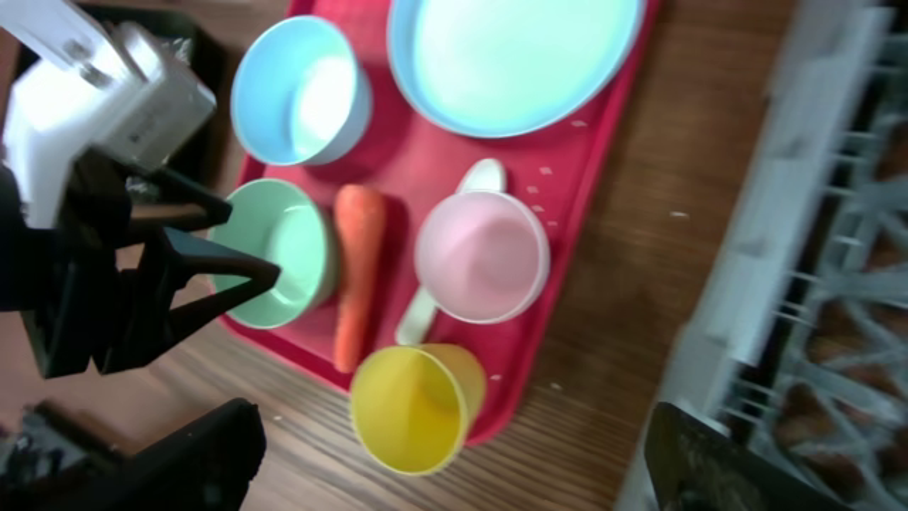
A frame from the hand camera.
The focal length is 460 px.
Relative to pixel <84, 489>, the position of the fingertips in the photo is higher.
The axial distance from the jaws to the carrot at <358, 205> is 254 mm.
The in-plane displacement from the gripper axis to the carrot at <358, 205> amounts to 69 mm left and 37 mm down.
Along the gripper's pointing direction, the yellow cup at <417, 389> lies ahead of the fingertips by 194 mm.
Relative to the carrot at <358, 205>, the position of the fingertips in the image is lower.
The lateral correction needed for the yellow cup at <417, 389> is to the left.
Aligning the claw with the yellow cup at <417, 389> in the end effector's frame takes 24 mm left and 159 mm down.
